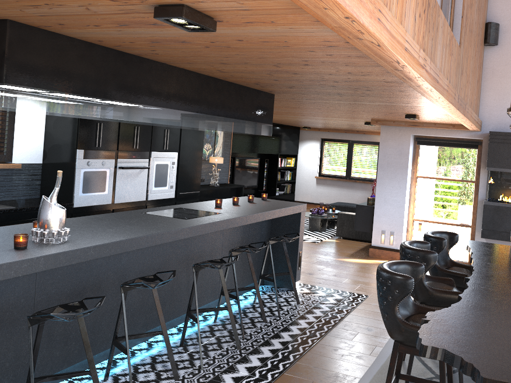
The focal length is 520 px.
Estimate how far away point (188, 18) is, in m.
2.236
